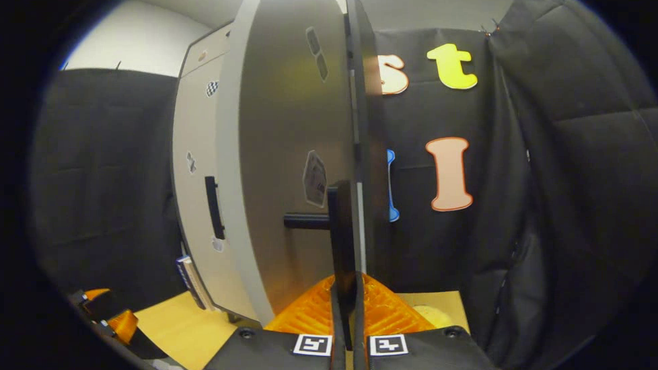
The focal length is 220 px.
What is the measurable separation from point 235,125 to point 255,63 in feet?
0.15

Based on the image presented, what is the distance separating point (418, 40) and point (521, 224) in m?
0.90

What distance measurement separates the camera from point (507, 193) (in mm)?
561

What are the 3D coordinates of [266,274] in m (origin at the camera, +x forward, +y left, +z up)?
(0.110, 0.037, -0.058)

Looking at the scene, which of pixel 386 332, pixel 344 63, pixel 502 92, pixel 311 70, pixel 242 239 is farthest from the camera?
pixel 502 92

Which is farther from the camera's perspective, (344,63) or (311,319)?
(344,63)

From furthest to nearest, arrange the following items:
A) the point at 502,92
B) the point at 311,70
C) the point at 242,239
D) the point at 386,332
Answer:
the point at 502,92
the point at 311,70
the point at 242,239
the point at 386,332

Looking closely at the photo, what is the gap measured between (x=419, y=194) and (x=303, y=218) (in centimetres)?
64.0

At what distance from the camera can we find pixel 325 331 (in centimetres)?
7.6

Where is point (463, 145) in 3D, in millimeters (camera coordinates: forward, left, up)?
(619, -456, 154)

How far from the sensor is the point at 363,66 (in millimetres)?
302

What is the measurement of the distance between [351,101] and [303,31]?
0.17 metres

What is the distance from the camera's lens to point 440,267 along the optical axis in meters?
0.68

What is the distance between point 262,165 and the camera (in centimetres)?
11.6

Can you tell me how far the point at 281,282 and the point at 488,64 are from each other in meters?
0.97

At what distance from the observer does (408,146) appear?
0.68 metres

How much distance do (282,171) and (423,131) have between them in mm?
660

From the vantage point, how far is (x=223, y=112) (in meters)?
0.10

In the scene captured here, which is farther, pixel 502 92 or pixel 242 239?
pixel 502 92

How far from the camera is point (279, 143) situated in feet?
0.43

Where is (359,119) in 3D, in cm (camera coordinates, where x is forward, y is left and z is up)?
(30.9, -4.5, 11.3)

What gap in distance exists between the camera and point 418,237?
0.69 meters

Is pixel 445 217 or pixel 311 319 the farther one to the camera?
pixel 445 217
